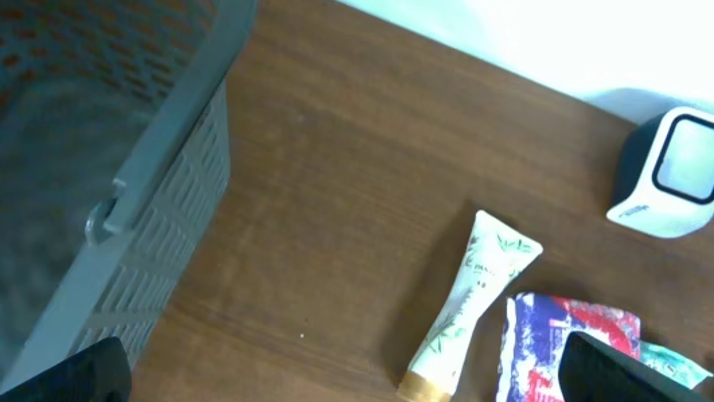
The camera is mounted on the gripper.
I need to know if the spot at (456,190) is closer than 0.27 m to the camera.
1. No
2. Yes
1.
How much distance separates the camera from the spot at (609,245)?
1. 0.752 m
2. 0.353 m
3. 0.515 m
3.
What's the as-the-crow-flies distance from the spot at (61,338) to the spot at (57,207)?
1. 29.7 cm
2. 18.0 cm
1.
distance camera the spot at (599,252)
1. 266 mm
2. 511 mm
2.
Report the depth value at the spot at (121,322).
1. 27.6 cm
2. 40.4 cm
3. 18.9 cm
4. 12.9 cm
1.
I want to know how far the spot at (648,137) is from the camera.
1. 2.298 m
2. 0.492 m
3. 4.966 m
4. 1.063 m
2.
